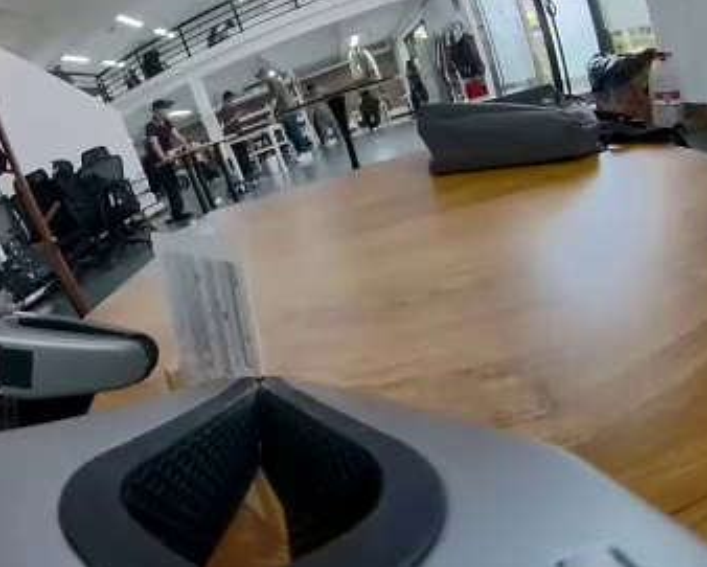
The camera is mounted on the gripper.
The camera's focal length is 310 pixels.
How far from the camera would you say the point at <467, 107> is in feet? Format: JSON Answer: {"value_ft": 1.7}
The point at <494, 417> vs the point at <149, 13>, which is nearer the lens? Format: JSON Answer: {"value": "point at <494, 417>"}
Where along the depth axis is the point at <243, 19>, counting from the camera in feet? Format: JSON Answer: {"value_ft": 13.6}
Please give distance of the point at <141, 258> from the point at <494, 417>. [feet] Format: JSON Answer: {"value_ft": 9.3}
